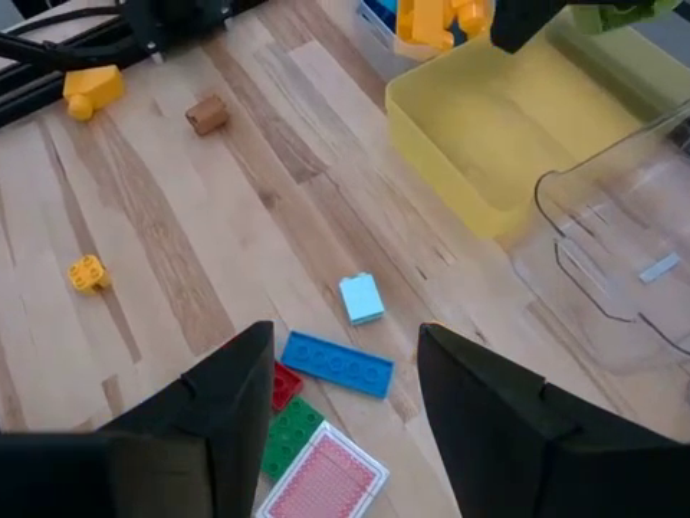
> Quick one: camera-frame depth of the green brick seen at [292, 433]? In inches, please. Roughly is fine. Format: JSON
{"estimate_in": 15}
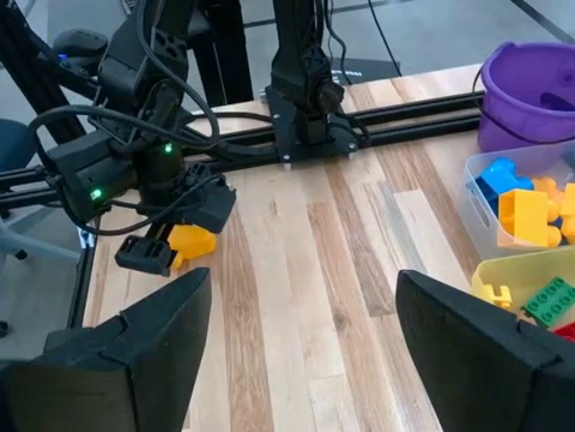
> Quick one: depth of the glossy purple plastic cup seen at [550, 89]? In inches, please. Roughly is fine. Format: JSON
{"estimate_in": 23}
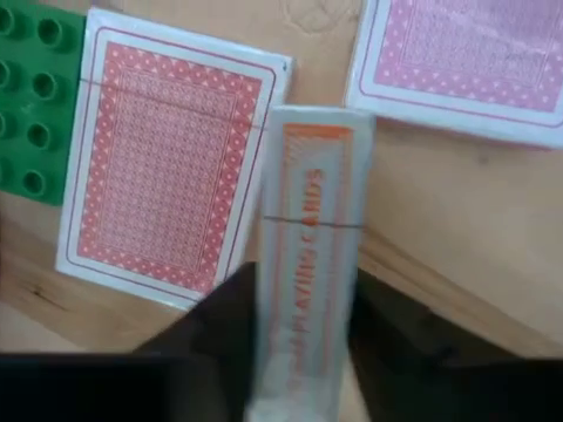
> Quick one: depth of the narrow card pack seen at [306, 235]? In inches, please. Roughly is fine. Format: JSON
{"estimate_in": 3}
